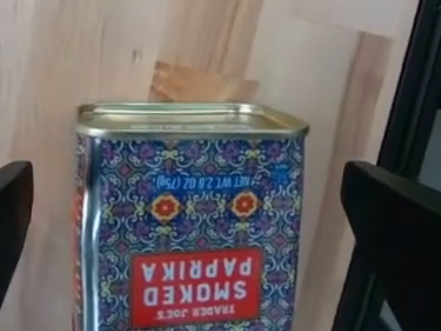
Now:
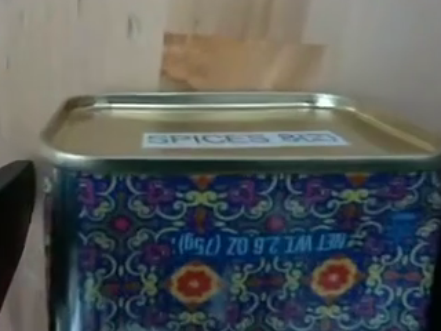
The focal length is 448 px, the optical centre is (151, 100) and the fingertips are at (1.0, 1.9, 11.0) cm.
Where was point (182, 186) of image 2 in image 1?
[159, 147]
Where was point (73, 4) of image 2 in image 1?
[98, 37]
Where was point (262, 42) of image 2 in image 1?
[219, 75]
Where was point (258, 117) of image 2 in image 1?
[203, 119]
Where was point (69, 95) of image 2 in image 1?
[83, 102]
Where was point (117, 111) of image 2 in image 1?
[112, 115]
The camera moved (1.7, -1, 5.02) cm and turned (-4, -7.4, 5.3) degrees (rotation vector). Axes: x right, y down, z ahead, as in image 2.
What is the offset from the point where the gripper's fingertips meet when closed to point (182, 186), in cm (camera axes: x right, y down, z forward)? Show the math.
Match in image 1: (159, 147)
Lens distortion: small
Without the rotation = (159, 147) rotated by (4, 7.4, -5.3) degrees = (220, 112)
Parallax in y = 112 - 186 = -74 px
Pixels from centre = 112 - 100 = 12 px
Depth = (focal length * move down - pixels from centre * move ahead) / parallax = (448 * (-1) - 12 * 5.02) / (-74) = (-448 - 60.24) / (-74) = -508.24 / (-74) = 6.9 cm
Right of the camera = (x - centre x) * depth / focal length = (182 - 151) * 6.9 / 448 = 0.5 cm
Down from the camera = (y - centre y) * depth / focal length = (186 - 100) * 6.9 / 448 = 1.3 cm
From the fingertips = (right, down, depth) - fingertips = (0.5, 1.3, 6.9) - (1.0, 1.9, 11.0) = (-0.5, -0.6, -4.1) cm
Between the fingers? no
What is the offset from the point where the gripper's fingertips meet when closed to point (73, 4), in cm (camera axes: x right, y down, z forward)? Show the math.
Match in image 1: (98, 37)
Lens distortion: small
Without the rotation = (98, 37) rotated by (4, 7.4, -5.3) degrees = (149, 8)
Parallax in x = 149 - 73 = 76 px
Pixels from centre = 149 - 151 = -2 px
Depth = (focal length * move right - pixels from centre * move ahead) / parallax = (448 * 1.7 - (-2) * 5.02) / 76 = (761.6 - (-10.04)) / 76 = 771.64 / 76 = 10.2 cm
Right of the camera = (x - centre x) * depth / focal length = (73 - 151) * 10.2 / 448 = -1.8 cm
Down from the camera = (y - centre y) * depth / focal length = (4 - 100) * 10.2 / 448 = -2.2 cm
From the fingertips = (right, down, depth) - fingertips = (-1.8, -2.2, 10.2) - (1.0, 1.9, 11.0) = (-2.8, -4.1, -0.8) cm
Between the fingers? no
